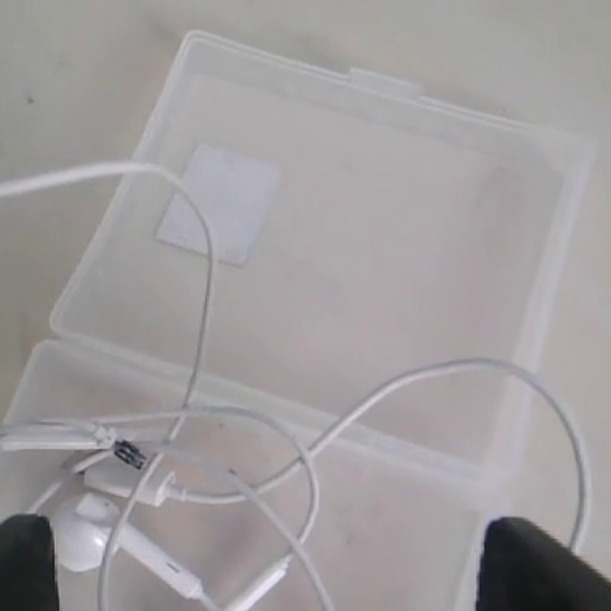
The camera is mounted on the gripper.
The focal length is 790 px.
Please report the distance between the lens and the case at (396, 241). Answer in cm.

20.9 centimeters

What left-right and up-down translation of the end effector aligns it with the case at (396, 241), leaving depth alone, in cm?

3.5 centimeters to the right; 2.8 centimeters up

